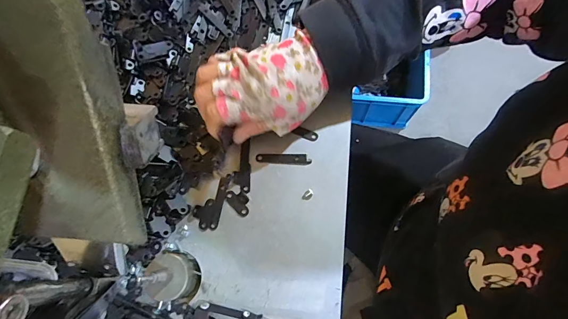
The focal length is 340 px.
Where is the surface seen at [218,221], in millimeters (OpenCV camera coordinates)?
(-62, 58, 319)

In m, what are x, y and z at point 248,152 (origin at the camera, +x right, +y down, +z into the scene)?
(-0.035, -0.007, 0.337)

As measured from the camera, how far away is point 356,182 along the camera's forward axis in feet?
1.657

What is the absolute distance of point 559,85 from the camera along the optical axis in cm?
24.0

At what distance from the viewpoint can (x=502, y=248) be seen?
0.256 m

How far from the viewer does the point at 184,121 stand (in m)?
0.352

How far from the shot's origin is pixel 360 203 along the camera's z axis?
0.506m

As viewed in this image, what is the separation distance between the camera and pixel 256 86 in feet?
0.921

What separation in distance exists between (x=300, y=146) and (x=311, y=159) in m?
0.017

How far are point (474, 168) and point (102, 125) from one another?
0.984 ft

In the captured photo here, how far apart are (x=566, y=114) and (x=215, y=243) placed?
29.4cm

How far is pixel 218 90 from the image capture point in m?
0.291

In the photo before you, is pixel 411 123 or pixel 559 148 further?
pixel 411 123

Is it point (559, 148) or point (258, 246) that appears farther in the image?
point (258, 246)

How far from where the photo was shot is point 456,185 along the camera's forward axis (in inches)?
12.42

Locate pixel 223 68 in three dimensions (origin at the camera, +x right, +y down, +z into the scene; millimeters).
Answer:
(-54, -80, 300)

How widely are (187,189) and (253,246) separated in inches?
3.41

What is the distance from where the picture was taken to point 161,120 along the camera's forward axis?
341 millimetres

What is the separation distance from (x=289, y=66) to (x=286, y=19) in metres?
0.123

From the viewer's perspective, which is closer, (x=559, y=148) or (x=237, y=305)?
(x=559, y=148)

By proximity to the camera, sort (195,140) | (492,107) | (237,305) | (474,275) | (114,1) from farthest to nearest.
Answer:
(492,107)
(114,1)
(195,140)
(237,305)
(474,275)

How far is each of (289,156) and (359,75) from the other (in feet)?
0.330

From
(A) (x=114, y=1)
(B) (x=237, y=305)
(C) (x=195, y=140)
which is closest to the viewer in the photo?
(B) (x=237, y=305)
